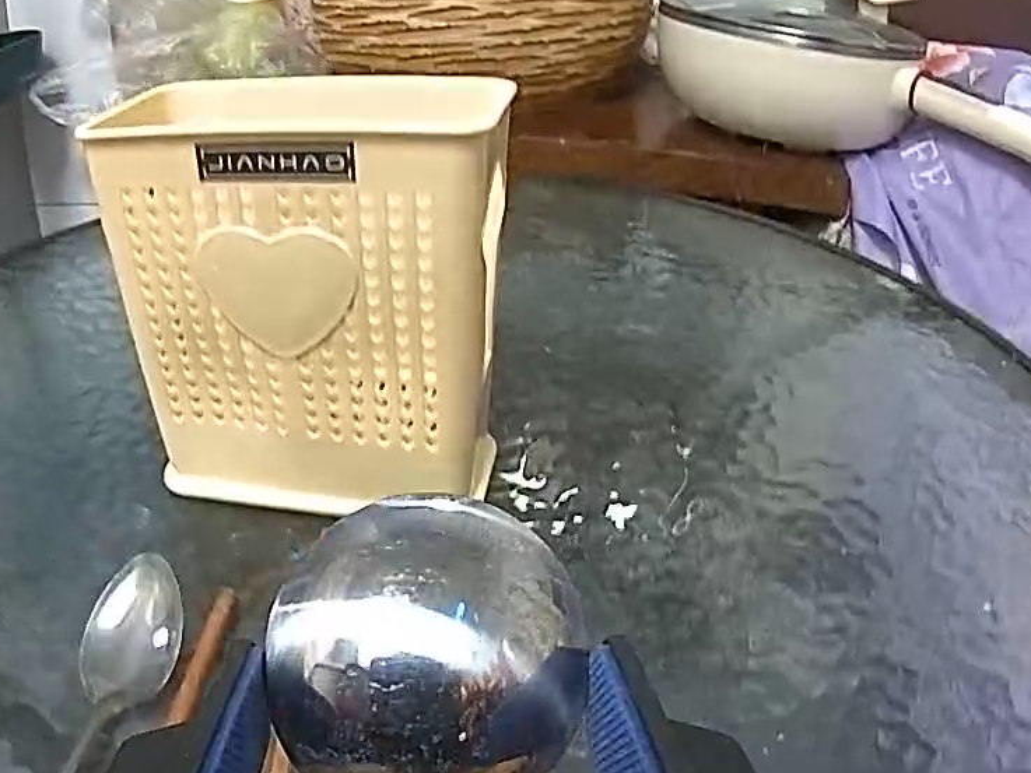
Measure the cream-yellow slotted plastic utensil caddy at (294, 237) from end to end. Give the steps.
Actual size ≈ 16.9 cm
Edges: (290, 507), (297, 78)
Size in pixels = sqrt((297 - 290)^2 + (507 - 78)^2) = 429 px
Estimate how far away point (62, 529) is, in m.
0.336
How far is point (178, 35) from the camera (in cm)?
88.4
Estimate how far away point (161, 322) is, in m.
0.305
